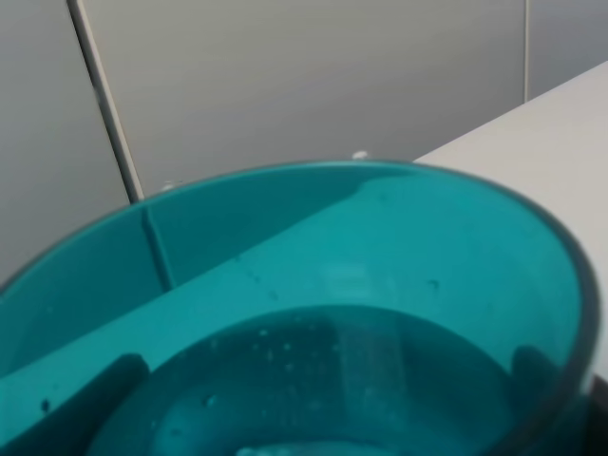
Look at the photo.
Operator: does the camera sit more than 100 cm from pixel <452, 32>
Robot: no
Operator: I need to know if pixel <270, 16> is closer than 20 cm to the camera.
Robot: no
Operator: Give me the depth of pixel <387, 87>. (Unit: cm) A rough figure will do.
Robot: 45
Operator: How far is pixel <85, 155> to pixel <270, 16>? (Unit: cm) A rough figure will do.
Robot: 14
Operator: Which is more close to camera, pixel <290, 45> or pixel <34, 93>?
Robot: pixel <34, 93>
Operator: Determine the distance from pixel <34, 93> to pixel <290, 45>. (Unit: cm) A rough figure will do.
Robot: 16
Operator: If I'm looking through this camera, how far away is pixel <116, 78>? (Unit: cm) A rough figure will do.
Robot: 33
